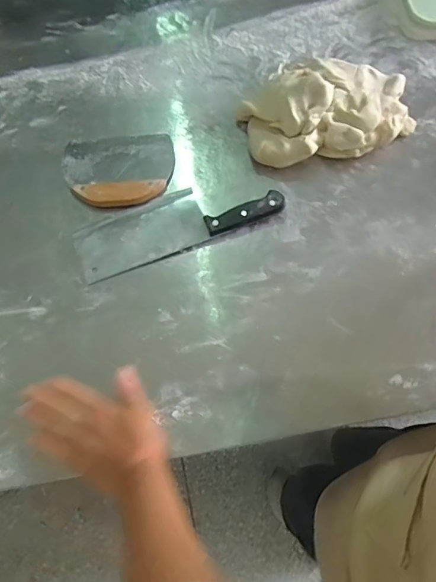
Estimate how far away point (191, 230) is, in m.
0.595
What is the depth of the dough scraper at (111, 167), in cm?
62.9
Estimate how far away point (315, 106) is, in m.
0.590
